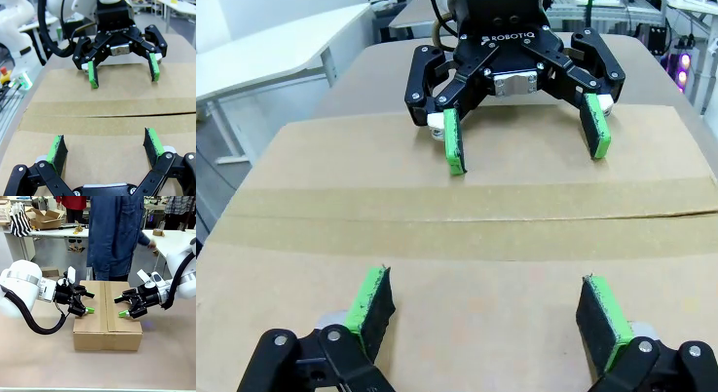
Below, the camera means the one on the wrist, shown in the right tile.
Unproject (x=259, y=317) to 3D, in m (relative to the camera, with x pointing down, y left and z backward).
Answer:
(0.065, 0.106, -0.161)

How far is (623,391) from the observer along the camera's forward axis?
7.5cm

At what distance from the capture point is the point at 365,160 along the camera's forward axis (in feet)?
0.80

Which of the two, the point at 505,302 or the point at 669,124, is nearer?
the point at 505,302

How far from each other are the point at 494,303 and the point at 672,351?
8.3cm

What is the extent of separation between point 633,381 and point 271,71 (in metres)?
0.93

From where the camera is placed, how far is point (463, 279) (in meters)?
0.17

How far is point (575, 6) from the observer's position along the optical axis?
127.6 centimetres

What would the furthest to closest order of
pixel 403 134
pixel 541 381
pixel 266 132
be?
pixel 266 132
pixel 403 134
pixel 541 381

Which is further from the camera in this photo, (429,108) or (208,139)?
(208,139)

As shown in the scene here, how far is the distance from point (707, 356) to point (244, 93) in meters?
1.84

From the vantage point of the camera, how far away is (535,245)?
17.3 cm

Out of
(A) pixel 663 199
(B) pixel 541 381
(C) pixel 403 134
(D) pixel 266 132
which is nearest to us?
(B) pixel 541 381

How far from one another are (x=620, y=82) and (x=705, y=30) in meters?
1.71

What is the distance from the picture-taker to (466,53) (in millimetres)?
230

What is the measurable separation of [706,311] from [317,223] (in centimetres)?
21.3

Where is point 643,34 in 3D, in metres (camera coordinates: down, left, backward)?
(-0.741, -0.852, -1.348)

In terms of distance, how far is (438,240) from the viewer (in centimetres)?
18.5

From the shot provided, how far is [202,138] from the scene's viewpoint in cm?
222.9

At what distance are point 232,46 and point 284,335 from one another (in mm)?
1519

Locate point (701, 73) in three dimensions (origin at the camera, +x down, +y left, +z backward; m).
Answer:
(-0.603, -1.204, -1.375)

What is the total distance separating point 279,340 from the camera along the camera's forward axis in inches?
3.65
